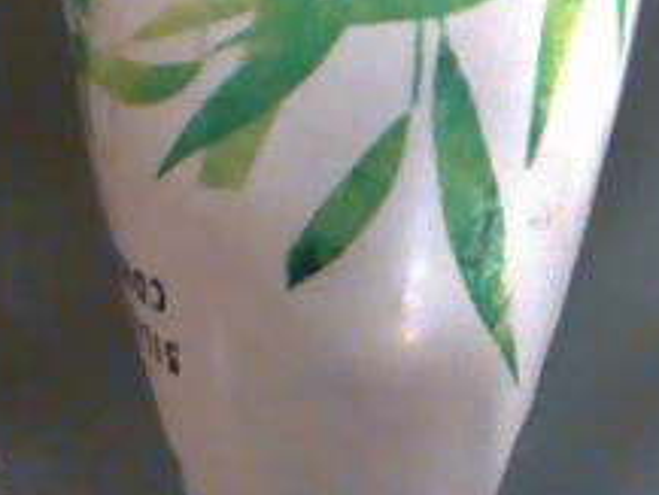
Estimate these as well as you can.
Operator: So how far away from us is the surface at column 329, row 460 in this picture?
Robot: Depth: 6.7 cm.
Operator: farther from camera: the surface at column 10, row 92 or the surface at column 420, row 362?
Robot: The surface at column 10, row 92 is further.
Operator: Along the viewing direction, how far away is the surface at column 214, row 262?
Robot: About 6.7 cm.
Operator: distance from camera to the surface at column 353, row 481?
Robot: The surface at column 353, row 481 sits about 6.7 cm away.
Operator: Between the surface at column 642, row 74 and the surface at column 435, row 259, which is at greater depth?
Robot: My answer is the surface at column 642, row 74.
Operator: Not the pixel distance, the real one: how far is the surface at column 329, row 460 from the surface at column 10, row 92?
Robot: 7.1 cm or so.
